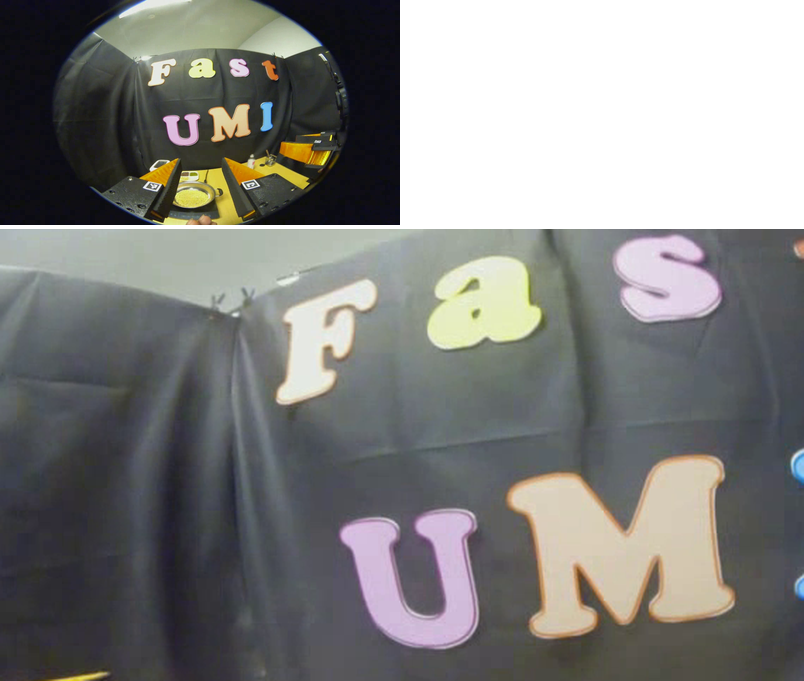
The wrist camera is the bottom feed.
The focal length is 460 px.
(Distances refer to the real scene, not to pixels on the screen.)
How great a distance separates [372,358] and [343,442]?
0.202 meters

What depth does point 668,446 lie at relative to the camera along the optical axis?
64.7cm

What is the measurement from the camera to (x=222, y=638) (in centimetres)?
91.7

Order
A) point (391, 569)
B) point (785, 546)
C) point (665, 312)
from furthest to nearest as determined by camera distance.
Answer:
point (391, 569) → point (665, 312) → point (785, 546)

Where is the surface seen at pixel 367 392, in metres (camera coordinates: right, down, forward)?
(-0.072, -0.142, 0.904)

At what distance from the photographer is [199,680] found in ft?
2.666

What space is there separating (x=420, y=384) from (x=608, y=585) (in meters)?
0.538

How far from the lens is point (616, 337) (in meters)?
0.703

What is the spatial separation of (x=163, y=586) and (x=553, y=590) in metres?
0.786

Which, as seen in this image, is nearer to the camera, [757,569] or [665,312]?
[757,569]

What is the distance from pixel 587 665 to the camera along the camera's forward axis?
662mm

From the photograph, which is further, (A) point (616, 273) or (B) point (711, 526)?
(A) point (616, 273)

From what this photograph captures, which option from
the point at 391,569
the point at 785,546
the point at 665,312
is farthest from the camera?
the point at 391,569

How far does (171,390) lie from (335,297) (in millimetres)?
445

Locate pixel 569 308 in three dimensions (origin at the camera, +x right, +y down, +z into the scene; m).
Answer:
(0.277, -0.315, 0.744)

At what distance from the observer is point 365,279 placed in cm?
95.0

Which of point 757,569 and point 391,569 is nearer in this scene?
point 757,569

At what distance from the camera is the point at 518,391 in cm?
77.0

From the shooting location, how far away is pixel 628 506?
0.665 m

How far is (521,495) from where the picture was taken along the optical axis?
0.745 metres

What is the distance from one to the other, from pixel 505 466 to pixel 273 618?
66.1 cm

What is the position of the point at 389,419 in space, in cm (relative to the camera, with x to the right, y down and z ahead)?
(-2.5, -7.8, 87.4)

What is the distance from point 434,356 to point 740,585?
0.728 metres
